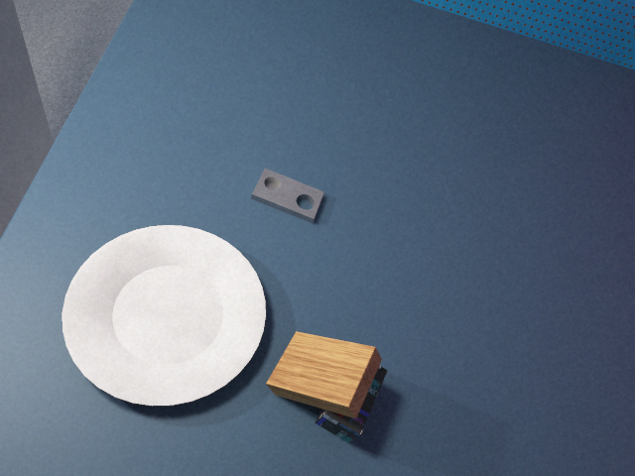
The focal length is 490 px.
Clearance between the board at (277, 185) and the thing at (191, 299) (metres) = 0.07
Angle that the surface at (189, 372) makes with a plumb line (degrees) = 67
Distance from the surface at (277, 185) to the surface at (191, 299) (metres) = 0.15
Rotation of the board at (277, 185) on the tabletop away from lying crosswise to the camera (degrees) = 17
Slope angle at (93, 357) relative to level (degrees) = 17
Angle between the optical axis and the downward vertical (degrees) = 35
